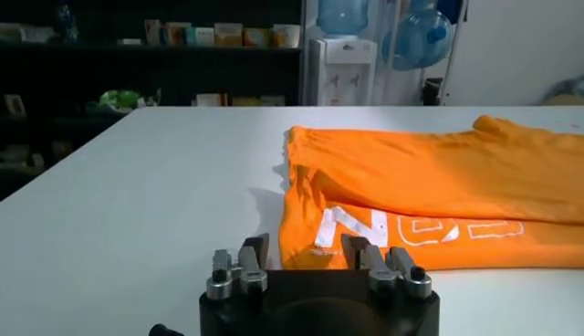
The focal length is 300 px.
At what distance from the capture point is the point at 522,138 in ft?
1.545

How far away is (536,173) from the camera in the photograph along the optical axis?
385 millimetres

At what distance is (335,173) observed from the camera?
36.3cm

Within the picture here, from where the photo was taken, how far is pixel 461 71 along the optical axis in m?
1.992

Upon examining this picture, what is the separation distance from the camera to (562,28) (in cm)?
193.0

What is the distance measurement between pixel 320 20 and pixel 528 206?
147.9 cm

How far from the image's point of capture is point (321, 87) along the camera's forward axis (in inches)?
61.14

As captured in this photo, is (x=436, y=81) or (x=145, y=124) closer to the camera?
(x=145, y=124)

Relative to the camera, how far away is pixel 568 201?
318 mm

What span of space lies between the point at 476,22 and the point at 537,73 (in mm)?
624

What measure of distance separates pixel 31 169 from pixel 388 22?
2.207 m

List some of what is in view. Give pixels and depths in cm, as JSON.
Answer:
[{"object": "shirt", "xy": [438, 183], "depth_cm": 35.4}]

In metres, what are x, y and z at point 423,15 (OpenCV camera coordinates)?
(0.667, -0.798, 1.536)

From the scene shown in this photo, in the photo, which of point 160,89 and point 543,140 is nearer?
point 543,140

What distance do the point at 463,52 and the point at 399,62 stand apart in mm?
638

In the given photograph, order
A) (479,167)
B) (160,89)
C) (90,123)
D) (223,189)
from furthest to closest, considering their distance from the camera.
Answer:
(160,89), (90,123), (479,167), (223,189)

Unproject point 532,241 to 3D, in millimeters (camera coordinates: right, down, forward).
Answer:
(207, 62, 259)

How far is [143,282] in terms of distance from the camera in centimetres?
21.6
